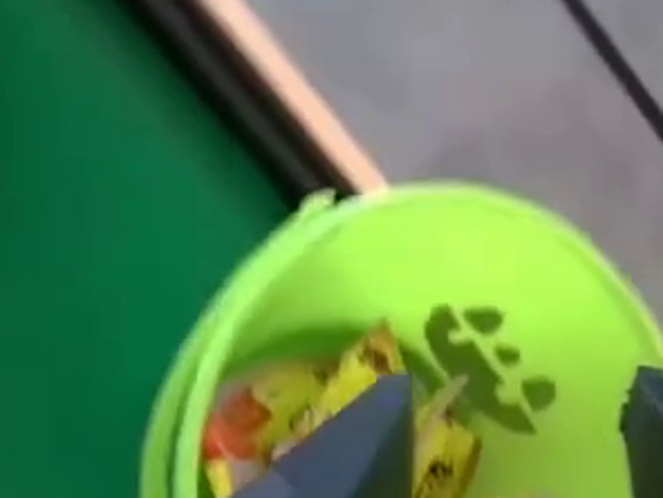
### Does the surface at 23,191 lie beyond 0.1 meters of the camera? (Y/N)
Y

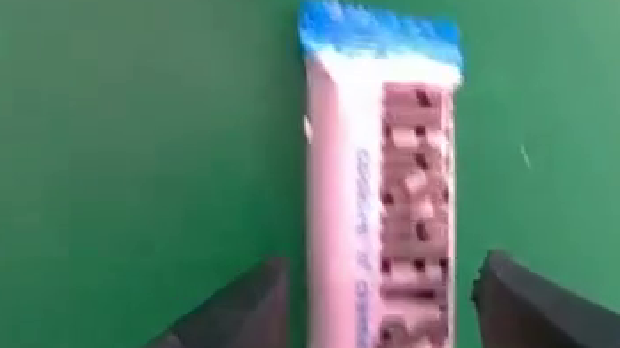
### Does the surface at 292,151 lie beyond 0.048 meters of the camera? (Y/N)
Y

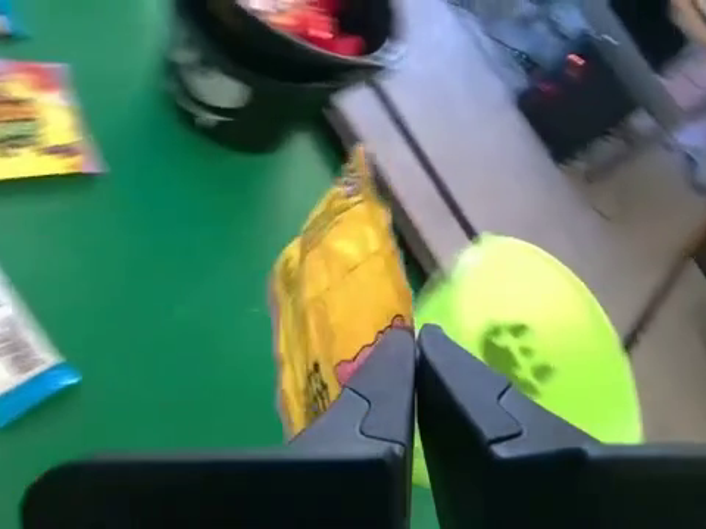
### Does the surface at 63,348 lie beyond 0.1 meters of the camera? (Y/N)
Y

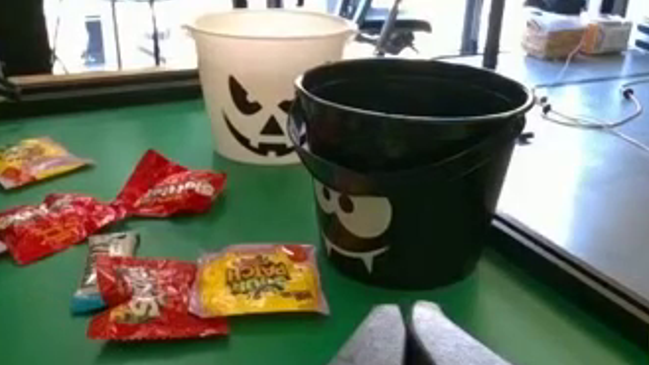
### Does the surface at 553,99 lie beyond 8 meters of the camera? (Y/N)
N

